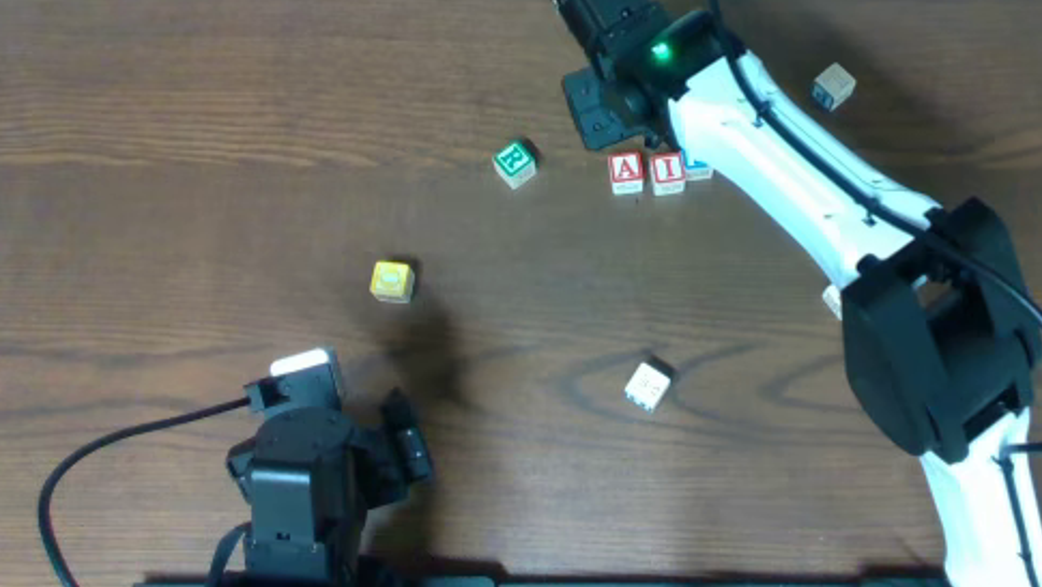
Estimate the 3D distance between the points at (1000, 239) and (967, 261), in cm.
3.8
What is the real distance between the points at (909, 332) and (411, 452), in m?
0.418
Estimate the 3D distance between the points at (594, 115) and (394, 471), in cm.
31.5
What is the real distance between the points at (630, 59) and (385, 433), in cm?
32.4
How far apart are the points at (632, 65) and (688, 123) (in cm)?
5.7
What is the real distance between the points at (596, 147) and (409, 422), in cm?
25.9
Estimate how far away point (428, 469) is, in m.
0.753
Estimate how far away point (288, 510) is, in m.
0.580
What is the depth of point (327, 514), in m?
0.606
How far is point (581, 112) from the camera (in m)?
0.792
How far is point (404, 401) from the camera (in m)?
0.737
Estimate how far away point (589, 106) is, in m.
0.793
